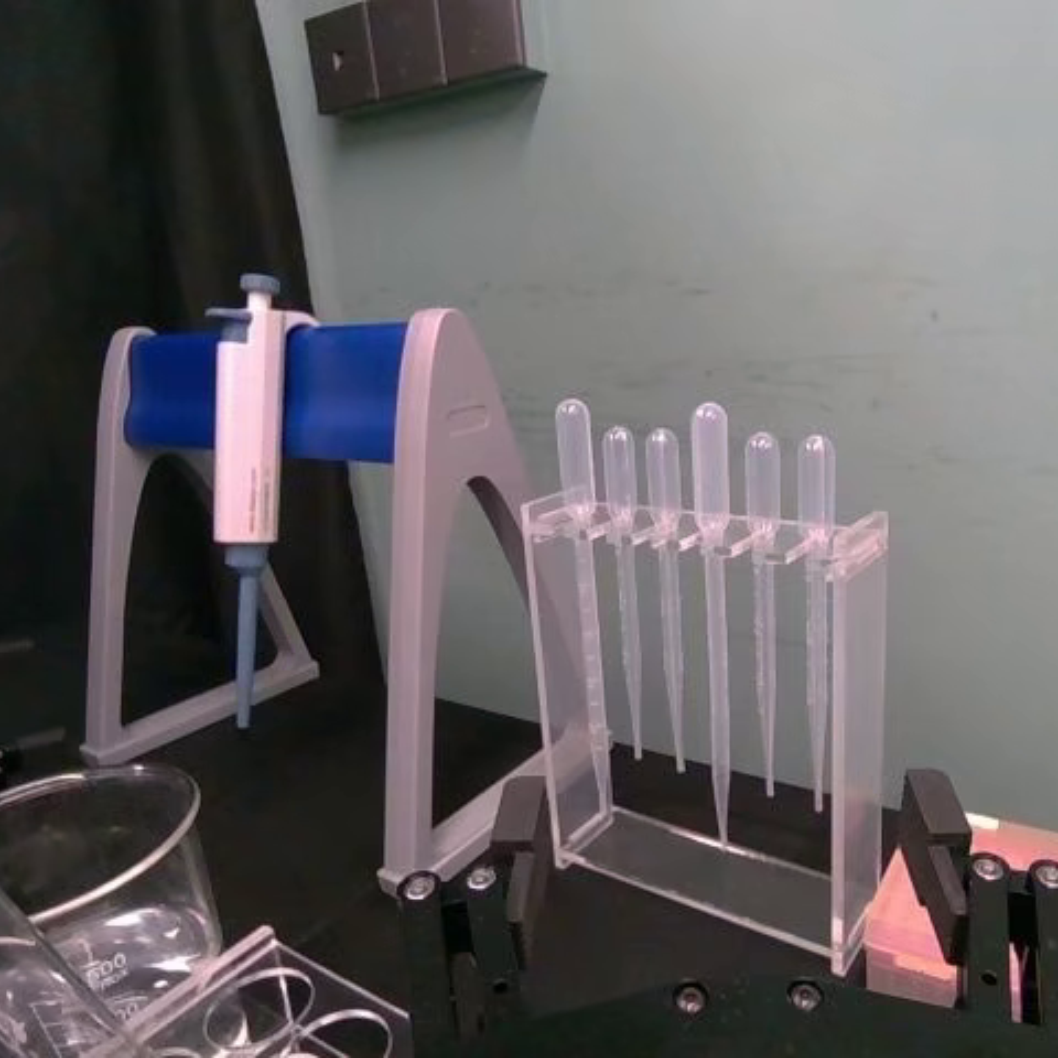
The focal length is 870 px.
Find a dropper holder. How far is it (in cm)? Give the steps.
Position in the image: (801, 904)
Edges: (544, 728), (883, 737)
Size in pixels = √((883 - 544)² + (737 - 728)²) = 339 px
Actual size ≈ 15.9 cm
Depth = focal length × actual size / size in pixels = 870 × 15.9 / 339 = 40.8 cm
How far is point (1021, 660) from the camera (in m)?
0.699
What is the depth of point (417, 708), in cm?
40.5
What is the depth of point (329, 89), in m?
0.857
